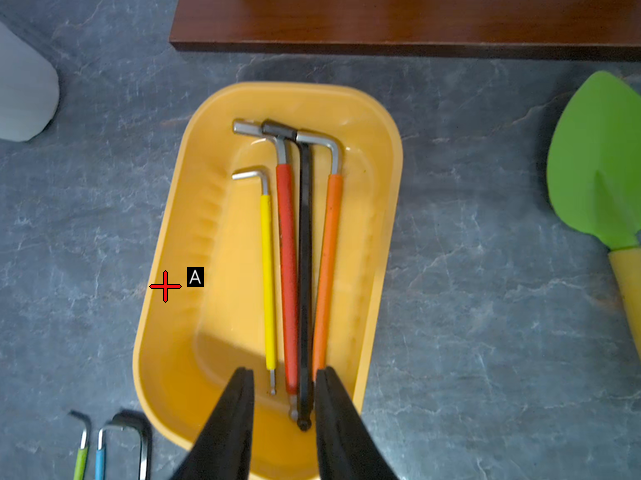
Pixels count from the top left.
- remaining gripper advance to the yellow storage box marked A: 11.7cm
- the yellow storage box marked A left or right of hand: Left
